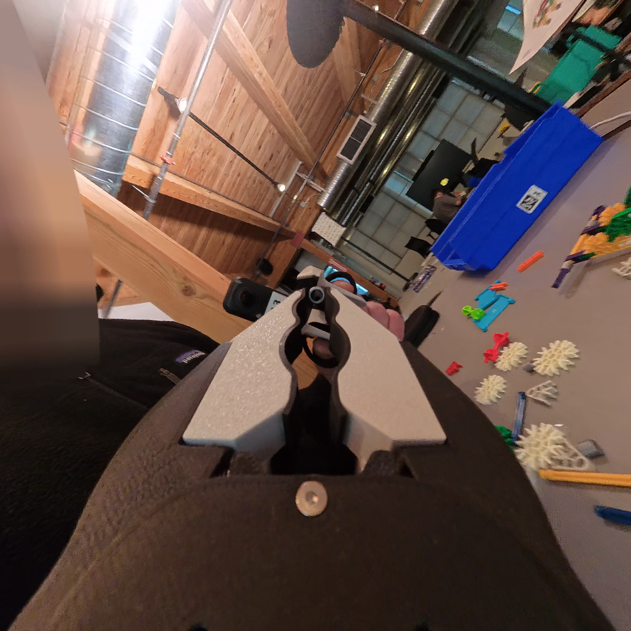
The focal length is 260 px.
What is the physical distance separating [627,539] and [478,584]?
0.19 metres

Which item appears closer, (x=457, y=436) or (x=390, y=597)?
(x=390, y=597)

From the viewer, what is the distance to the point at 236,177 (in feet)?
11.56

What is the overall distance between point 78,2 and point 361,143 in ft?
12.26

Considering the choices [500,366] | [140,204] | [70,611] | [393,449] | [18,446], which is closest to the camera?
[70,611]

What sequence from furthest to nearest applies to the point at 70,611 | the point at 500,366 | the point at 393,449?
the point at 500,366 → the point at 393,449 → the point at 70,611

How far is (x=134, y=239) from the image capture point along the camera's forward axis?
868mm

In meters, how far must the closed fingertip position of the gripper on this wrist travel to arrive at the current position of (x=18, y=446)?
0.23

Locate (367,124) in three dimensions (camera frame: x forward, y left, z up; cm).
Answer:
(429.6, -84.5, 310.1)

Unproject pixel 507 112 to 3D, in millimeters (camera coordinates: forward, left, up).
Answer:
(2596, -1884, 1987)

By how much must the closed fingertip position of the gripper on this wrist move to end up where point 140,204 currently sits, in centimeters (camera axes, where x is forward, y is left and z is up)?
(240.9, 169.1, 105.5)

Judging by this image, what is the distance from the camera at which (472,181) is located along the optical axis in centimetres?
398.7

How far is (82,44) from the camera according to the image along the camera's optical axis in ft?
5.28

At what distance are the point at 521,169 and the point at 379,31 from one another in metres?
0.85

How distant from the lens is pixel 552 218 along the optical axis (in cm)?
44.1

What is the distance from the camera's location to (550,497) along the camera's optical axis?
183 mm

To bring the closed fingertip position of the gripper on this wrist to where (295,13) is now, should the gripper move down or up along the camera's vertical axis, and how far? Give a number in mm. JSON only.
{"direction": "up", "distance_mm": 983}

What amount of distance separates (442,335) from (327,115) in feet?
16.69

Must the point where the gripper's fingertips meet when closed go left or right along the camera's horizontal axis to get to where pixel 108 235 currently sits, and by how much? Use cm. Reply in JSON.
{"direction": "left", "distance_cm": 69.4}

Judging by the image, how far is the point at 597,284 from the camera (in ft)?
0.87

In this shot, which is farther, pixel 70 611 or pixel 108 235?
pixel 108 235

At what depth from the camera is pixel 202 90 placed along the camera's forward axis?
95.33 inches

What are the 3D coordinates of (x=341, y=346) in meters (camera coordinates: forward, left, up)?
(0.100, -0.010, -0.012)

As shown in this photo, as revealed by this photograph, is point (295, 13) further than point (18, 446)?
Yes

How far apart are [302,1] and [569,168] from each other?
1.01 meters

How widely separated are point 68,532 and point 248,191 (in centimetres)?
434.9

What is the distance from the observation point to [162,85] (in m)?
2.11
